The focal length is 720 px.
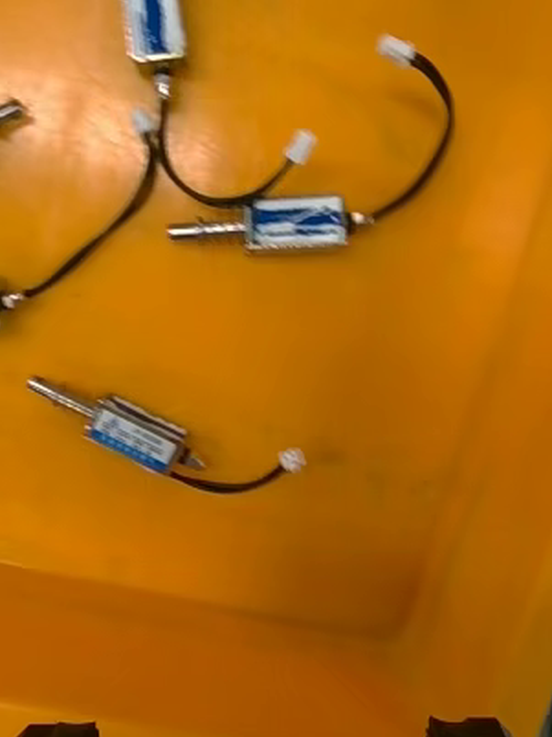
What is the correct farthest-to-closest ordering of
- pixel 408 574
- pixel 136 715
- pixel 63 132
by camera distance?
pixel 408 574, pixel 63 132, pixel 136 715

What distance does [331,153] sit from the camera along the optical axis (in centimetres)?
23.0

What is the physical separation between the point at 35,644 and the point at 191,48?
18.5 cm

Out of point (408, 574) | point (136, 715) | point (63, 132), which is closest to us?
point (136, 715)

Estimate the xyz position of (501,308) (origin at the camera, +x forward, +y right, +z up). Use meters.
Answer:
(0.244, 0.076, 0.020)

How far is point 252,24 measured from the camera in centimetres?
22.1

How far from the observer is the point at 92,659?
0.211m

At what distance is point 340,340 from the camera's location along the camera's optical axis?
0.241 meters

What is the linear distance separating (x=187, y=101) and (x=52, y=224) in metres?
0.056

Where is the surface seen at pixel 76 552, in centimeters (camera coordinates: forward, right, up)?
(24.6, -6.9, -6.4)

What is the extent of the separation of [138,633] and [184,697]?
32 millimetres

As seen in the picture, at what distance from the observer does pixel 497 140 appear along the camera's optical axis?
234 millimetres

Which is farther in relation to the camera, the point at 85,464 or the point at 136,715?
the point at 85,464

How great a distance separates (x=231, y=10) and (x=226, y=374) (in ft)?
0.365

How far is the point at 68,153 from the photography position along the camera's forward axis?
0.730 feet

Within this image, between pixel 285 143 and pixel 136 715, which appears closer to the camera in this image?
pixel 136 715

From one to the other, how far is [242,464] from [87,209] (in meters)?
0.097

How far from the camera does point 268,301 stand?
0.775 feet

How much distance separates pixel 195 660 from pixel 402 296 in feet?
0.446

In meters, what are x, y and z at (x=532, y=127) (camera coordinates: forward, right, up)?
(0.234, 0.082, 0.077)

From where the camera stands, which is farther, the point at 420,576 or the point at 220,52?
the point at 420,576

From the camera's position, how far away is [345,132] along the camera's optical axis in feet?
0.752

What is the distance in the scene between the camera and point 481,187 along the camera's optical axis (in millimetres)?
236
